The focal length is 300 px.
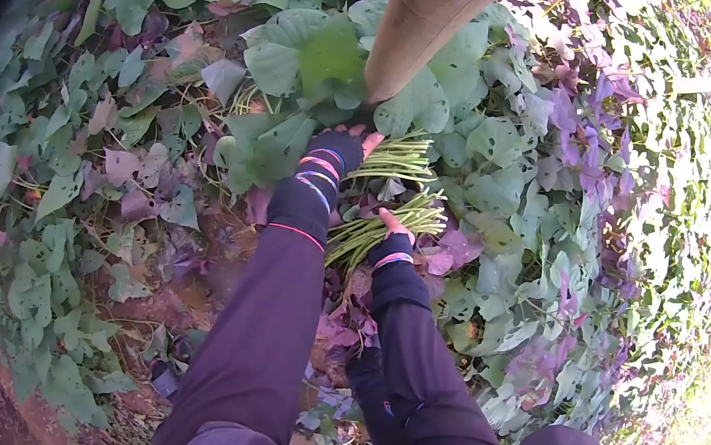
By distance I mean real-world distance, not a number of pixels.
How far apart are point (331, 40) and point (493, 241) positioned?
448mm

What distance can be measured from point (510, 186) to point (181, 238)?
2.503 feet

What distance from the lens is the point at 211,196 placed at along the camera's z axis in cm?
67.8

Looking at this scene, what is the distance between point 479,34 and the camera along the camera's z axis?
37.7cm

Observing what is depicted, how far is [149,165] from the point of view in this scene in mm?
591

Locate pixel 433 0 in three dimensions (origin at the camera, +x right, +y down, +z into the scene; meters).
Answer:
(0.039, -0.133, 0.140)

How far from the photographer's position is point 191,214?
0.640 metres

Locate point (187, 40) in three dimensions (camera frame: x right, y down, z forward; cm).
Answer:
(-39.2, -41.2, 51.6)

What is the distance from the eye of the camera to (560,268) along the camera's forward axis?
57.4cm

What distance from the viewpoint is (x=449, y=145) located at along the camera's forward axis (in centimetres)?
54.8

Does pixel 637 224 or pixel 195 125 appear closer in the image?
pixel 195 125

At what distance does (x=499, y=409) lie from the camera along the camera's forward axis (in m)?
0.528

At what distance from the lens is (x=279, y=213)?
0.338 meters

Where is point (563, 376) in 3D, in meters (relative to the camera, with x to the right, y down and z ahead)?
(0.587, 0.436, 0.634)

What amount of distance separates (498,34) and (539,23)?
0.275m

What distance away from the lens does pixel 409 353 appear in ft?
1.080

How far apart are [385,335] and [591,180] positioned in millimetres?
582

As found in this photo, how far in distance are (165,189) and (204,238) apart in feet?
0.575

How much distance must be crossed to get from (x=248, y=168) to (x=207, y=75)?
290 millimetres
